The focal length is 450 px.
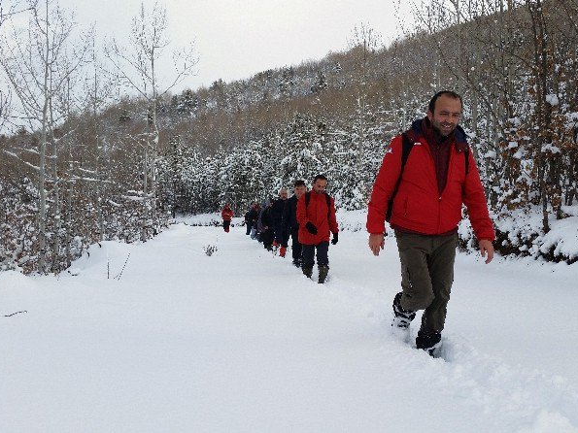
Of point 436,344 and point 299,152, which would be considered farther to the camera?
point 299,152

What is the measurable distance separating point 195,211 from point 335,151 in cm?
3623

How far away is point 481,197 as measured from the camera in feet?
11.6

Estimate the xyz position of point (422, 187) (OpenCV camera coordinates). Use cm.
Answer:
(101, -22, 334)

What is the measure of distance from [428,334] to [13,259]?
18.1 meters

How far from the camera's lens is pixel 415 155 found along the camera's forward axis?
334cm

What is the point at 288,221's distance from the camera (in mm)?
10551

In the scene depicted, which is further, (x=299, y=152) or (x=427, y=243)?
(x=299, y=152)

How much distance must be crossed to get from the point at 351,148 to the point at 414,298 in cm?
3945

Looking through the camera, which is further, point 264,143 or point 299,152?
point 264,143

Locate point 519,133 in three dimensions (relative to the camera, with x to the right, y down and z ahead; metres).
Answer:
(3.99, -1.44, 7.60)

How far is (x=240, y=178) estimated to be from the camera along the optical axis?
61.6m

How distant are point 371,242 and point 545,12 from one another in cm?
634

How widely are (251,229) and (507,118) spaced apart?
15305 mm

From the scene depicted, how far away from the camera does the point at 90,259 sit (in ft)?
34.5

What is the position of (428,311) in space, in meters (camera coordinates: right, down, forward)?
(1.08, 0.73, 3.40)

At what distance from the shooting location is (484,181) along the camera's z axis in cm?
1005

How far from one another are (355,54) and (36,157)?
67.9 feet

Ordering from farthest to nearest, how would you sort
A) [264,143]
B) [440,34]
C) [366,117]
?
[264,143]
[366,117]
[440,34]

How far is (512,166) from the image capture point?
7.81m

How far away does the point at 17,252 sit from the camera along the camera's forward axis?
20091 mm

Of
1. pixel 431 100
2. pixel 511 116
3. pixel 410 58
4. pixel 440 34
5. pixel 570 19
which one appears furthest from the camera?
pixel 410 58

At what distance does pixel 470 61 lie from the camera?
1231 centimetres
